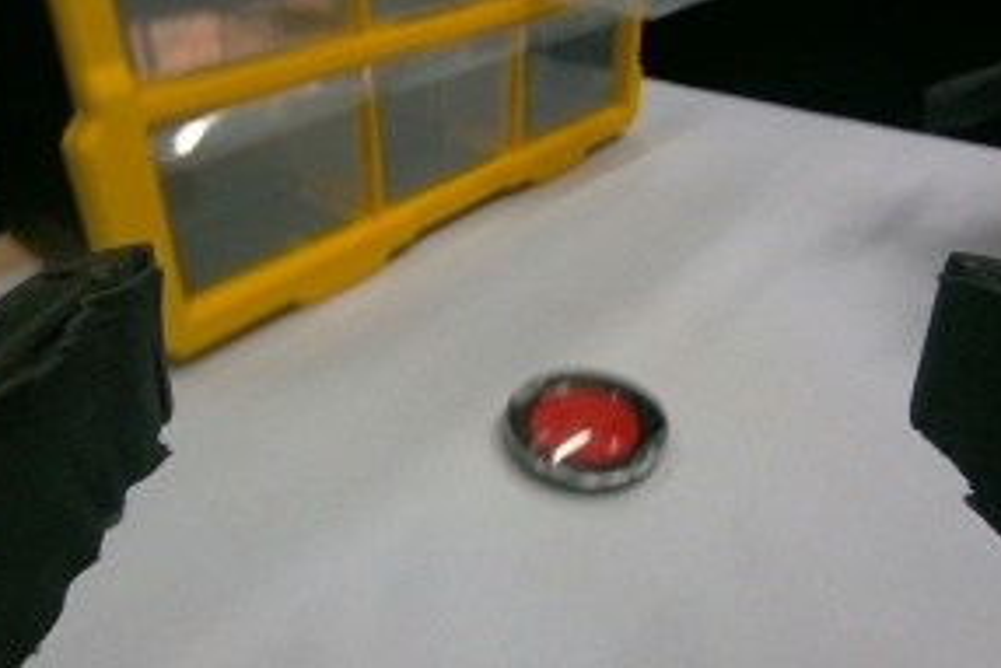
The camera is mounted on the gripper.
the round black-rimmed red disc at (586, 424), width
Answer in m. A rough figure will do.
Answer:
Probably around 0.06 m.
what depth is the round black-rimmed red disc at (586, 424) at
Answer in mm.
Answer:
The depth is 287 mm.
